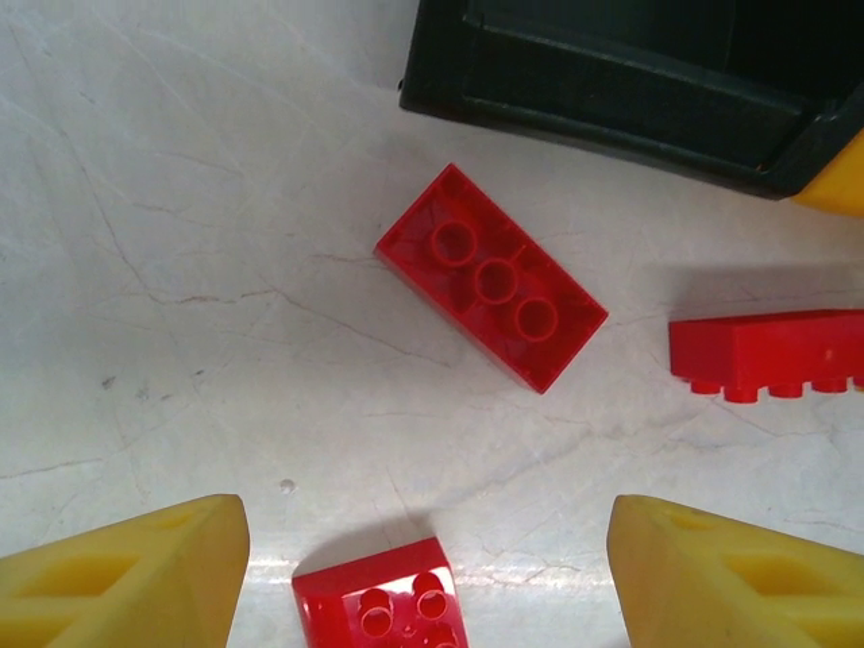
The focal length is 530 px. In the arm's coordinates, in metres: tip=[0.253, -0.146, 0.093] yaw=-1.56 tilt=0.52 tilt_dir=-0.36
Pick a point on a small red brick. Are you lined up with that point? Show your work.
Small red brick: pixel (382, 601)
Where the gripper would land: (377, 443)
Error right in the picture ~ -0.001 m
Error up in the picture ~ -0.041 m
Picture right, in the arm's axes = (cos(yaw), sin(yaw)) = (cos(-1.56), sin(-1.56)) = (0.011, -1.000)
Picture up, in the arm's axes = (-sin(yaw), cos(yaw)) = (1.000, 0.011)
Move = error right * picture right + error up * picture up = -0.001 * (0.011, -1.000) + (-0.041) * (1.000, 0.011) = (-0.041, 0.001) m
Goal = tip + move = (0.253, -0.146) + (-0.041, 0.001) = (0.212, -0.145) m
Distance to move = sqrt((-0.041)**2 + 0.001**2) = 0.041 m
Lined up (within 0.02 m)? 0.041 >= 0.02, so no
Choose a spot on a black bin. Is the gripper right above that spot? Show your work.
Black bin: pixel (635, 81)
Where the gripper would land: (377, 443)
Error right in the picture ~ 0.060 m
Error up in the picture ~ 0.098 m
Picture right, in the arm's axes = (cos(yaw), sin(yaw)) = (cos(-1.56), sin(-1.56)) = (0.011, -1.000)
Picture up, in the arm's axes = (-sin(yaw), cos(yaw)) = (1.000, 0.011)
Move = error right * picture right + error up * picture up = 0.060 * (0.011, -1.000) + 0.098 * (1.000, 0.011) = (0.099, -0.059) m
Goal = tip + move = (0.253, -0.146) + (0.099, -0.059) = (0.352, -0.205) m
Distance to move = sqrt(0.099**2 + (-0.059)**2) = 0.115 m
Lined up (within 0.02 m)? 0.115 >= 0.02, so no
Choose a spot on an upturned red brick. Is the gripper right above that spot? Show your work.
Upturned red brick: pixel (493, 281)
Where the gripper would land: (377, 443)
Error right in the picture ~ 0.031 m
Error up in the picture ~ 0.049 m
Picture right, in the arm's axes = (cos(yaw), sin(yaw)) = (cos(-1.56), sin(-1.56)) = (0.011, -1.000)
Picture up, in the arm's axes = (-sin(yaw), cos(yaw)) = (1.000, 0.011)
Move = error right * picture right + error up * picture up = 0.031 * (0.011, -1.000) + 0.049 * (1.000, 0.011) = (0.049, -0.030) m
Goal = tip + move = (0.253, -0.146) + (0.049, -0.030) = (0.302, -0.176) m
Distance to move = sqrt(0.049**2 + (-0.030)**2) = 0.057 m
Lined up (within 0.02 m)? 0.057 >= 0.02, so no
